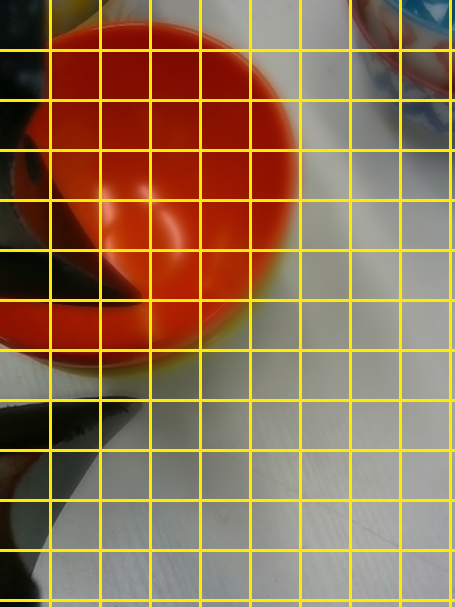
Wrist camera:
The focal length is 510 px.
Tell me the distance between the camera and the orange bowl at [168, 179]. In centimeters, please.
19.5
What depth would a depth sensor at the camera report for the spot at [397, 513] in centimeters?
18.3
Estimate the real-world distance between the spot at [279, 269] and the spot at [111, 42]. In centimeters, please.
10.5
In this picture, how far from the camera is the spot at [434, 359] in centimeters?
20.3
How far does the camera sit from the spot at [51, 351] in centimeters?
13.8
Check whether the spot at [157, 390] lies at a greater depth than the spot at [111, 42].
yes
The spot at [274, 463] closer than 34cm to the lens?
yes
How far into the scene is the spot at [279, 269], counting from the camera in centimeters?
22.0
